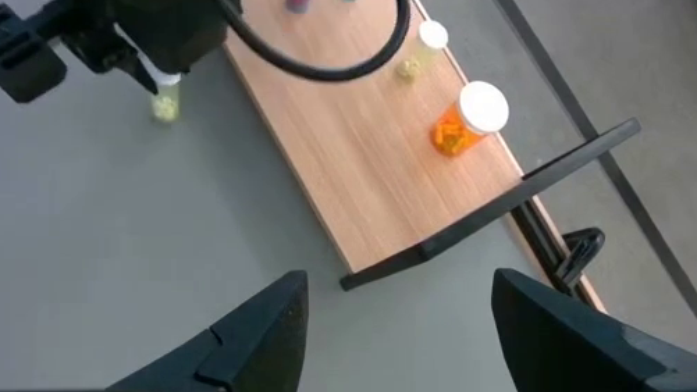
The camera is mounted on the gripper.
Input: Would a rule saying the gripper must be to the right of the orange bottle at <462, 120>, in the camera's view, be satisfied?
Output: no
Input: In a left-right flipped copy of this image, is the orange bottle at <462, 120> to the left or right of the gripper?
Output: left
